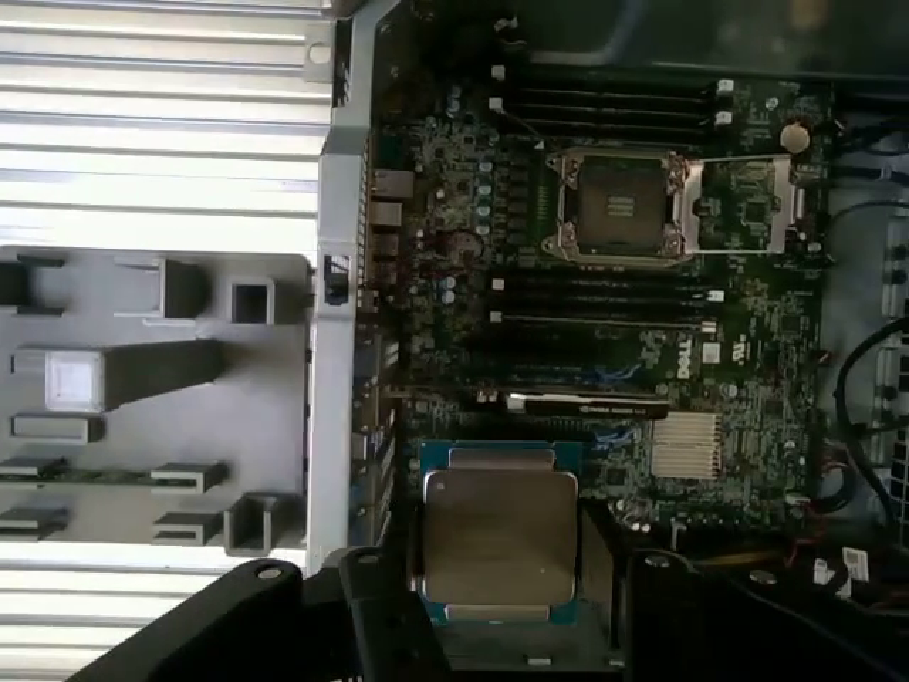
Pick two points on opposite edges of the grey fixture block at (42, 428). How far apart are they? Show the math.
Real size ≈ 6.1 cm
Opposite edges: (10, 427), (102, 431)
Apparent size = √((102 - 10)² + (431 - 427)²) = 92 px
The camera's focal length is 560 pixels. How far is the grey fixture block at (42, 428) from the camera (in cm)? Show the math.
Depth = focal length · real size / apparent size = 560 · 6.1 / 92 = 37.1 cm
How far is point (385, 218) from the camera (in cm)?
34.4
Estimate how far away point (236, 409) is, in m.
0.393
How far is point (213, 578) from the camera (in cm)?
41.0
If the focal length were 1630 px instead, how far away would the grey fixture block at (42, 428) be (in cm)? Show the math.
Depth = focal length · real size / apparent size = 1630 · 6.1 / 92 = 108.1 cm
